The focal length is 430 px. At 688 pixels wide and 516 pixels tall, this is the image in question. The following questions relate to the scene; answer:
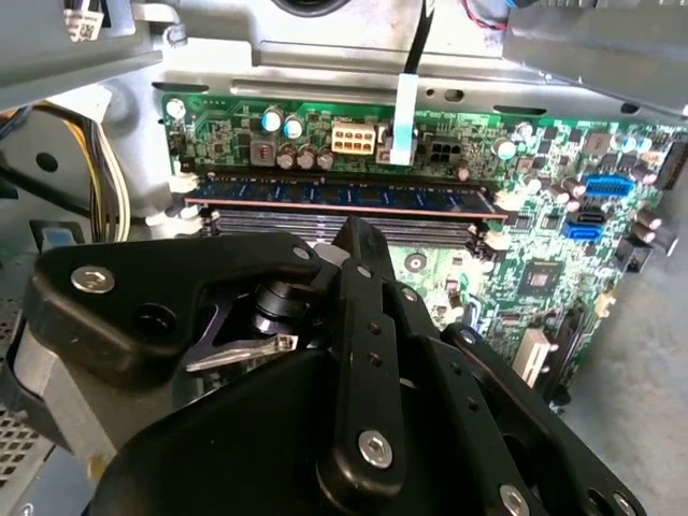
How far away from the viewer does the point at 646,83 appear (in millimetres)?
104

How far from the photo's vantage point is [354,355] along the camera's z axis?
0.263 feet

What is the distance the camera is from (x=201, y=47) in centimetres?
18.0

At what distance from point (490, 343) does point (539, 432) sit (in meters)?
0.18

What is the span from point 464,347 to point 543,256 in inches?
5.68

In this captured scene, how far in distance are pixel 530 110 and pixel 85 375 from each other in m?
0.21

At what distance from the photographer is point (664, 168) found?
20.4cm

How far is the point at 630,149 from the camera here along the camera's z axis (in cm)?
19.3

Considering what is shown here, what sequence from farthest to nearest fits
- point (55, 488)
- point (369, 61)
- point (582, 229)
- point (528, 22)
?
point (582, 229), point (369, 61), point (528, 22), point (55, 488)

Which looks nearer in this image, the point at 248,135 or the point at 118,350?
the point at 118,350

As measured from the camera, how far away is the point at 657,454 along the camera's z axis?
0.22 meters

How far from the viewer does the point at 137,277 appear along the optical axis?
7.5cm

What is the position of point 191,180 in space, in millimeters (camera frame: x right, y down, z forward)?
(-67, -34, 189)

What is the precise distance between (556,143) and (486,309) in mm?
99

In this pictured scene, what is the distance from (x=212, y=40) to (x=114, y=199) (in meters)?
0.09

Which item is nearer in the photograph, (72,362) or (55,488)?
(72,362)

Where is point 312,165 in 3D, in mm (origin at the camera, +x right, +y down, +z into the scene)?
(-14, -41, 192)

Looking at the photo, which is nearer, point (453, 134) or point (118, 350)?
point (118, 350)

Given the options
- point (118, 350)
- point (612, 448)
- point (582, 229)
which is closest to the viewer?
point (118, 350)

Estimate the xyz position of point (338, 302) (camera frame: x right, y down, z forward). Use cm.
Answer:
(-0.1, 1.1, 10.1)

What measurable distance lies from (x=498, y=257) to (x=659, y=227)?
8.7 centimetres

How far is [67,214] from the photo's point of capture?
224 millimetres

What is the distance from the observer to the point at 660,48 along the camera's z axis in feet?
0.33
